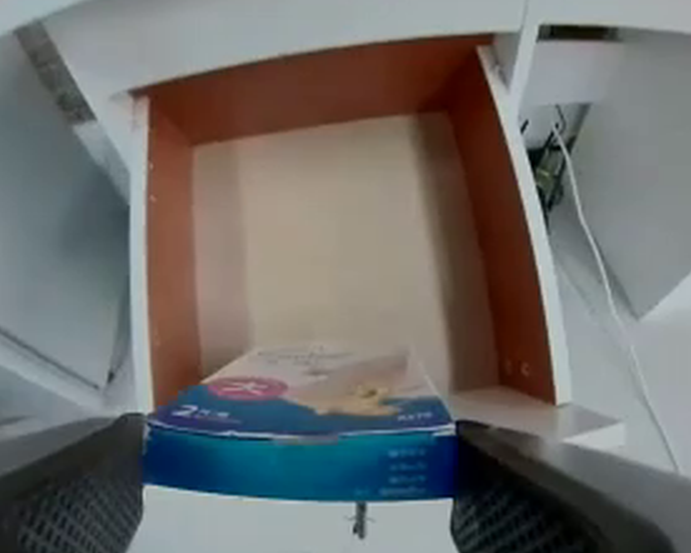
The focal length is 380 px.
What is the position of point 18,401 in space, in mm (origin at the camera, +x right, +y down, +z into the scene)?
(-676, 290, 622)

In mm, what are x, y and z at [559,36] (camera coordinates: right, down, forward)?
(484, -506, 680)

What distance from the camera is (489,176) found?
1.005 ft

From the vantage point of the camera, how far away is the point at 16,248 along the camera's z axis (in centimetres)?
51.6

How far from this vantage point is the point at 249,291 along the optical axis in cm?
35.1

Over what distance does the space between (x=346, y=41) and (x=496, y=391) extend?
0.984 feet

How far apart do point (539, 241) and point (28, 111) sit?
86.5 cm

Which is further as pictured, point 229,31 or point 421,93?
point 421,93

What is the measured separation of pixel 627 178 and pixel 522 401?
2.539ft

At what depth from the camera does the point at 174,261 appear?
304mm

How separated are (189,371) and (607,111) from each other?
1.01 m

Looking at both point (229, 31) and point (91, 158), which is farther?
point (91, 158)

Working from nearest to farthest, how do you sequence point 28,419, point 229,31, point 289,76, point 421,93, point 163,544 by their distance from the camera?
point 229,31
point 289,76
point 421,93
point 163,544
point 28,419

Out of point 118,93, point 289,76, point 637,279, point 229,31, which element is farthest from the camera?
point 637,279

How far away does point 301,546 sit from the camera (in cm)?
61.1

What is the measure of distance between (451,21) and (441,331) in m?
0.25

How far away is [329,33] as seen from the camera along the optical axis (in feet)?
0.68

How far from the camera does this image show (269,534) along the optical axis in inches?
24.34

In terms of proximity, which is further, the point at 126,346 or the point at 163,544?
the point at 126,346

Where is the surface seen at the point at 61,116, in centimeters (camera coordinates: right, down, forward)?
(-62.8, -34.5, 65.1)

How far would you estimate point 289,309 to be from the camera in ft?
1.14

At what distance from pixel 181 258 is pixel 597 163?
99.0cm

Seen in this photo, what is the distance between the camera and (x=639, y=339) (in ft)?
2.72
